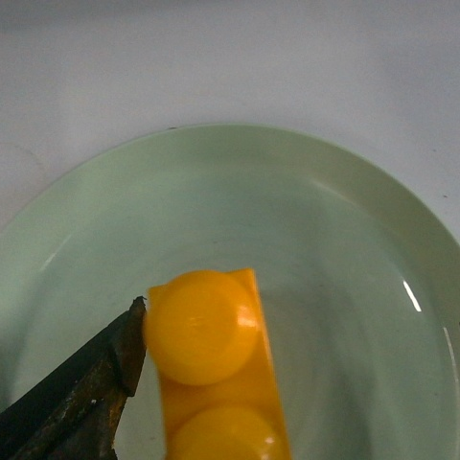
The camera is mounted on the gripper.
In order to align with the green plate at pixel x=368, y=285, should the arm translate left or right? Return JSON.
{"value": "right"}
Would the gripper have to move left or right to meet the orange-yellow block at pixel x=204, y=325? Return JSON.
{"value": "left"}
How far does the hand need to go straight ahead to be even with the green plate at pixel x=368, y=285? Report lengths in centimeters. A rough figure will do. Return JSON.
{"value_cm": 4}
